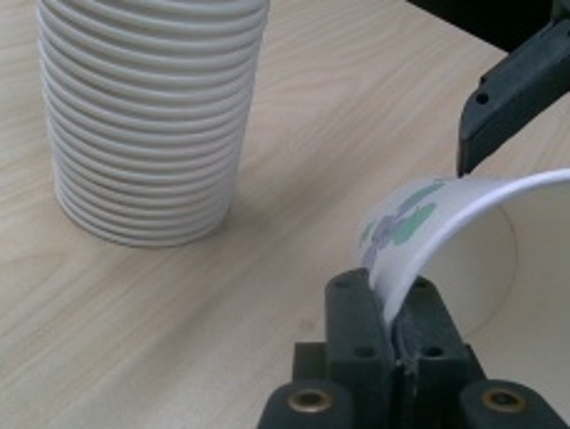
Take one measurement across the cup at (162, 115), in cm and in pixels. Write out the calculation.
Real size ~ 6.8 cm
Edges: (45, 115), (246, 115)
Apparent size = 246 - 45 = 201 px
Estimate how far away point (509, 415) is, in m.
0.066
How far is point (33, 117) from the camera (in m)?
0.247
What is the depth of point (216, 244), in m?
0.225
